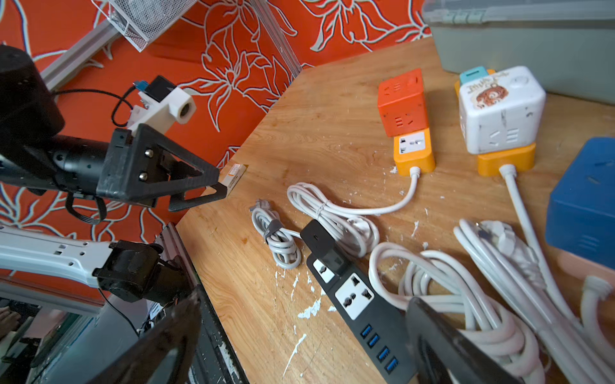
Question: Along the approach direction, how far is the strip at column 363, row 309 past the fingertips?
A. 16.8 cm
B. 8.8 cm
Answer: B.

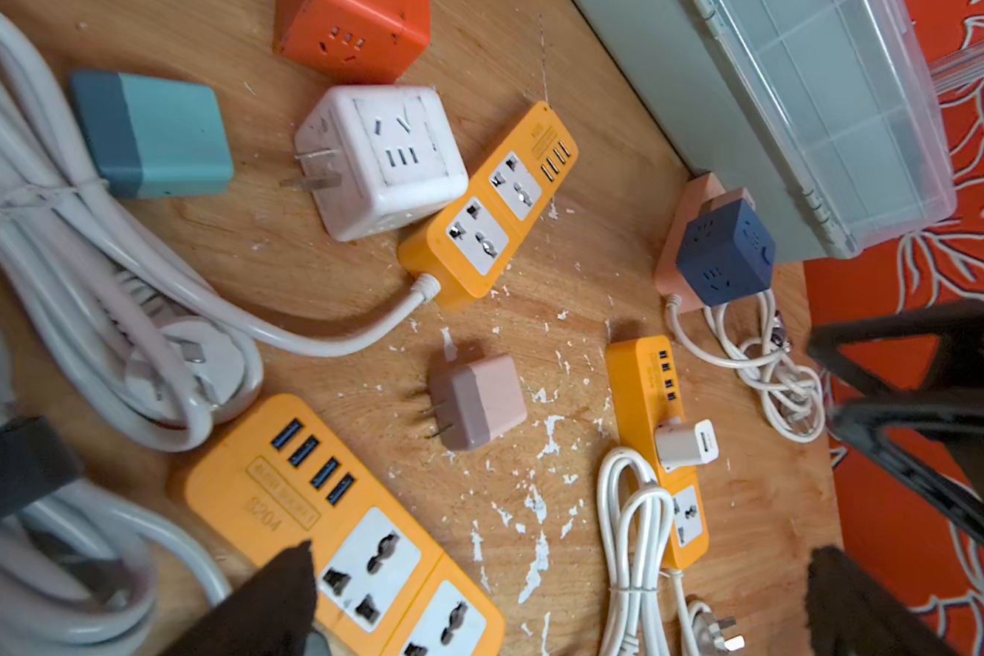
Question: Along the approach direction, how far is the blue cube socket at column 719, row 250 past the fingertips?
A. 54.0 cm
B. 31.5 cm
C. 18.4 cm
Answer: B.

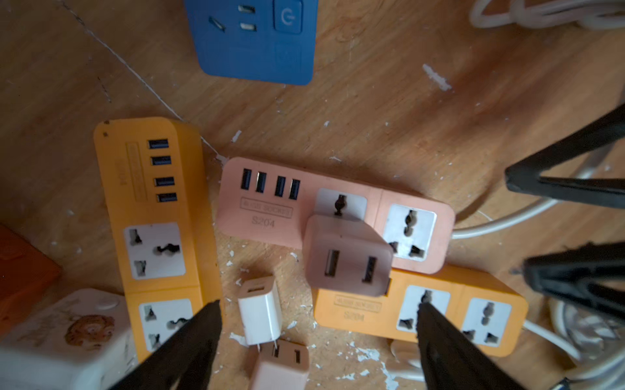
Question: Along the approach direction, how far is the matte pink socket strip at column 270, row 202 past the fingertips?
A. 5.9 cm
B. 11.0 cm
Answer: A.

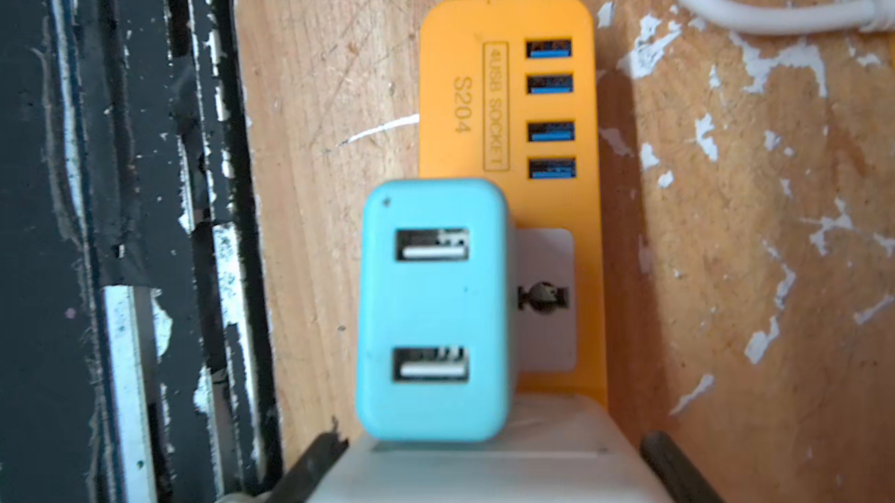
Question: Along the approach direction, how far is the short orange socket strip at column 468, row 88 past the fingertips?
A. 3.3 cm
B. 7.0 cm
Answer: B.

